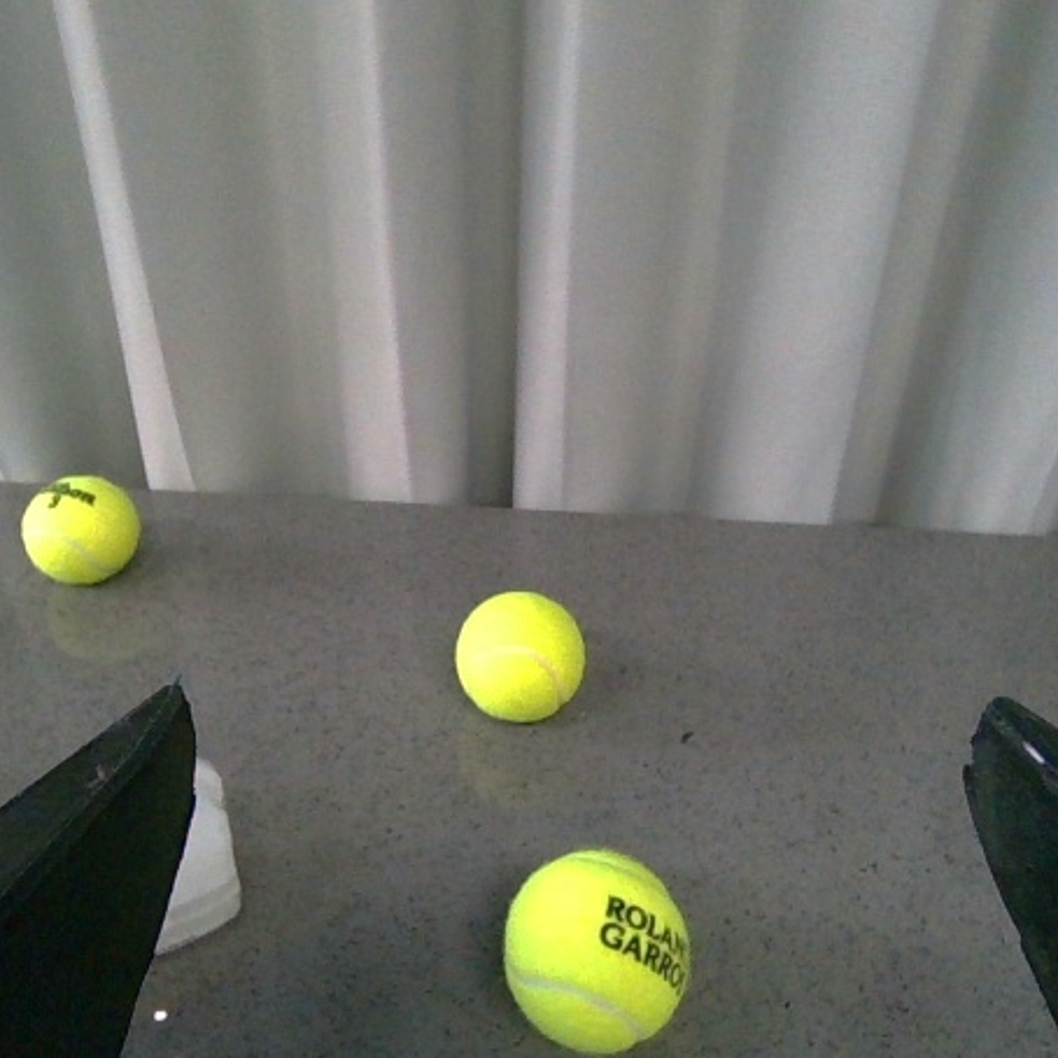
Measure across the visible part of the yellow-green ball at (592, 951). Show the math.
True size ~ 6.6 cm
Edge pixels: (504, 951), (690, 951)
Size in pixels = 690 - 504 = 186 px
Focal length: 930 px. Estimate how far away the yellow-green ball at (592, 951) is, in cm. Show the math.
Depth = focal length * true size / size in pixels = 930 * 6.6 / 186 = 33.0 cm
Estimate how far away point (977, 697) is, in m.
0.517
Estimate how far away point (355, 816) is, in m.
0.437
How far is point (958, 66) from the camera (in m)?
0.535
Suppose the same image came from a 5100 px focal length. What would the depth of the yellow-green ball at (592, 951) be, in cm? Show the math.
Depth = focal length * true size / size in pixels = 5100 * 6.6 / 186 = 181.0 cm
